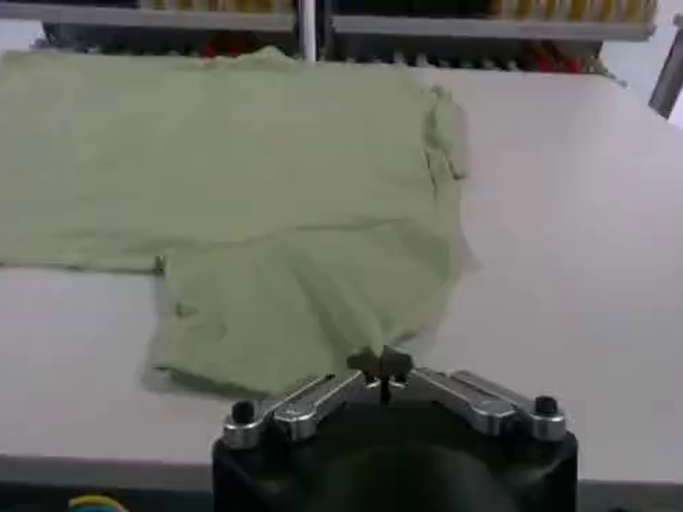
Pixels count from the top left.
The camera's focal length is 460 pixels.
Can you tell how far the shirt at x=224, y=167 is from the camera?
Maybe 40.9 centimeters.
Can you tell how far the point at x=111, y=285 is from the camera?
About 28.5 centimeters from the camera.
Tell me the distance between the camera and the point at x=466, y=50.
Roughly 148.3 centimeters from the viewpoint.
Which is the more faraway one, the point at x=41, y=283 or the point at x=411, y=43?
The point at x=411, y=43 is more distant.
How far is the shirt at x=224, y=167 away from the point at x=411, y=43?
Looks like 126.3 centimeters.
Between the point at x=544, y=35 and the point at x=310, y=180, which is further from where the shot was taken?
The point at x=544, y=35 is further.
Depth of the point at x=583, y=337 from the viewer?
Looks like 24.9 centimeters.
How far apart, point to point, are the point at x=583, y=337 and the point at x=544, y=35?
Straight line: 125.5 centimeters.
